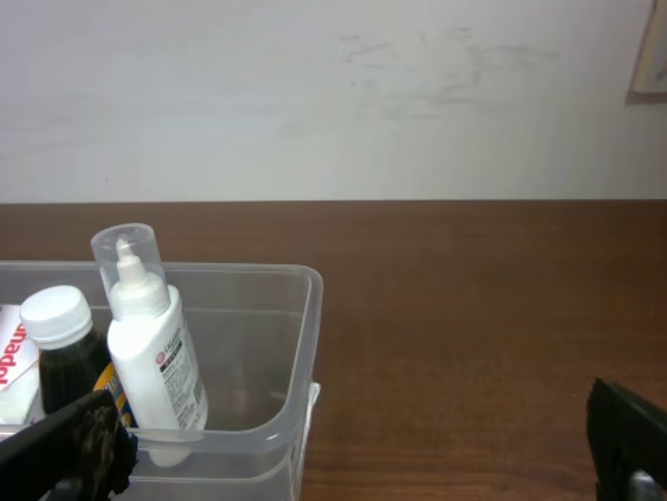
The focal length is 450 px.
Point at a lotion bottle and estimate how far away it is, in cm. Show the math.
Location: (149, 336)
Endpoints: (108, 340), (184, 321)
Span in pixels = √((184 - 108)² + (340 - 321)²) = 78 px
Physical span ≈ 4.1 cm
Distance from the camera = focal length · physical span / span in pixels = 450 · 4.1 / 78 = 23.7 cm
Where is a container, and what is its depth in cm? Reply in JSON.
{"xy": [250, 301], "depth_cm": 29.4}
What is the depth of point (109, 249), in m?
0.230
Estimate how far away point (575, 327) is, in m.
0.379
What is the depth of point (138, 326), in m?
0.235
